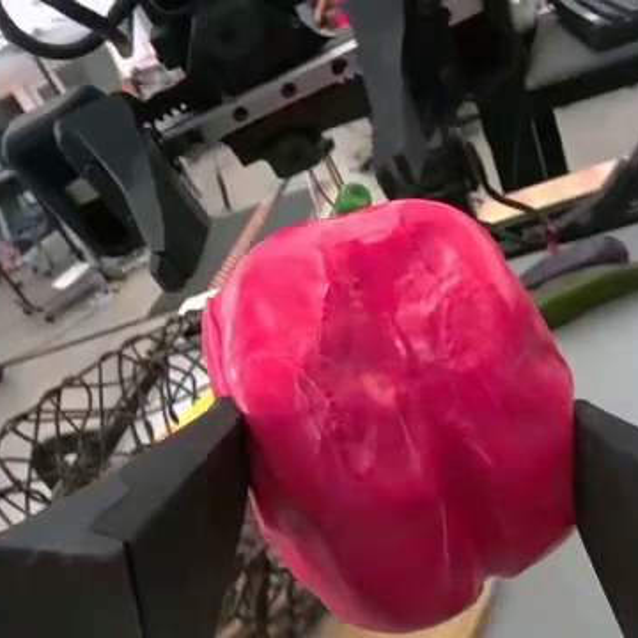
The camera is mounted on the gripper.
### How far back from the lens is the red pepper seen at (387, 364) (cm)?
9.9 centimetres

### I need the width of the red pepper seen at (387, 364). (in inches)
2.3 inches

